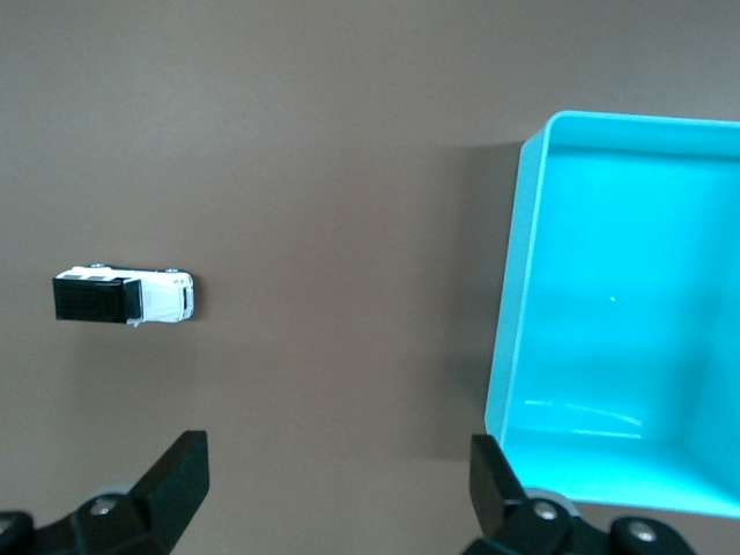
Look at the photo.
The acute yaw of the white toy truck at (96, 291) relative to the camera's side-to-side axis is 4 deg.
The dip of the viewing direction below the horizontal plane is 78 deg.
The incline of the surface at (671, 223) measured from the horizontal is 1 deg.
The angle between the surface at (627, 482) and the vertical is 1 deg.
